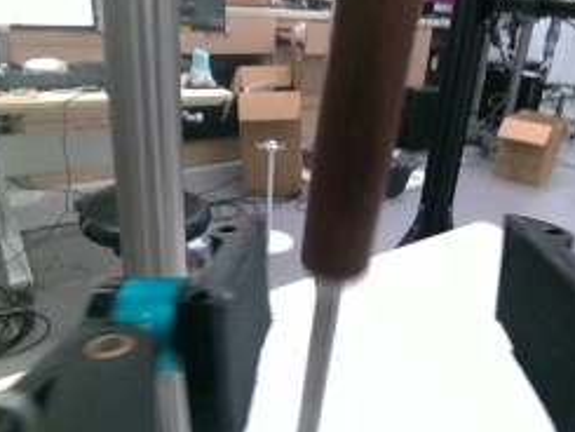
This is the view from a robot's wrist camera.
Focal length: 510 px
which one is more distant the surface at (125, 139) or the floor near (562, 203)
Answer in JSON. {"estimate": "floor near (562, 203)"}
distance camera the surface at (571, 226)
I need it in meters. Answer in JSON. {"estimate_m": 2.475}
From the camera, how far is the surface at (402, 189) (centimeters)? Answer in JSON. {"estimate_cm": 263.8}
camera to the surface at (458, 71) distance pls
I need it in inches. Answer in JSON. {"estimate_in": 56.3}
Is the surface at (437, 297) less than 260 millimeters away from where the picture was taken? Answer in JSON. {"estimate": false}
